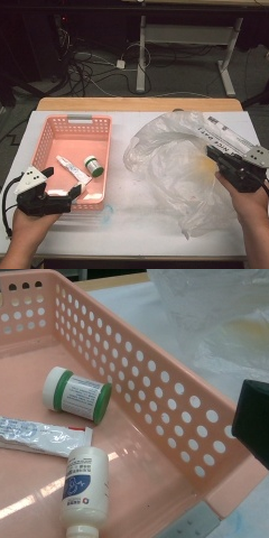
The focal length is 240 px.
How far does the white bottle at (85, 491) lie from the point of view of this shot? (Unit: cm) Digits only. 15.1
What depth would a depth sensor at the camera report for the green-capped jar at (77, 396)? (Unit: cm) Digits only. 20.5
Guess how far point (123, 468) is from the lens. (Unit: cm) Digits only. 20.2
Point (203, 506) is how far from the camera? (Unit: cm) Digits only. 10.8
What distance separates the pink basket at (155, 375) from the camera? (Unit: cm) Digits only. 19.6
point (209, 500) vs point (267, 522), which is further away point (267, 522)
